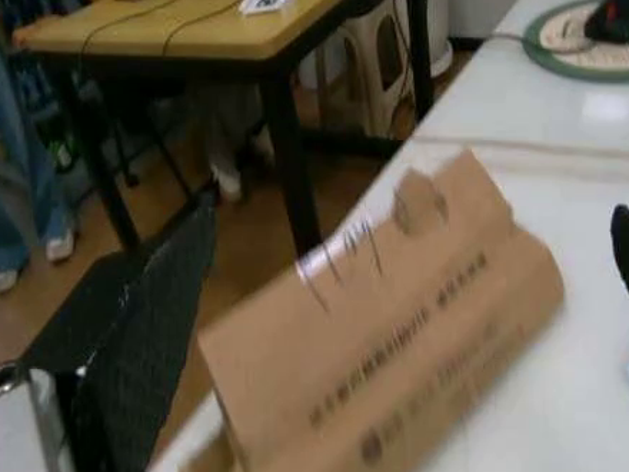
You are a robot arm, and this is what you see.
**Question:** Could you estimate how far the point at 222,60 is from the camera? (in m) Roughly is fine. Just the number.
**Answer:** 1.01

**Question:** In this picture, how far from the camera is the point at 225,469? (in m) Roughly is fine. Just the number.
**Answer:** 0.27

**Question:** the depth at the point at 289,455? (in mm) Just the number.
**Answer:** 240

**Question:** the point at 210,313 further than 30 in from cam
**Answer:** yes

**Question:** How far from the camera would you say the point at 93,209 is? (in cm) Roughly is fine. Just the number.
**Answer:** 237

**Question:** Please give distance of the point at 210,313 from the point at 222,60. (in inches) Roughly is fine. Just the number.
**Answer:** 33

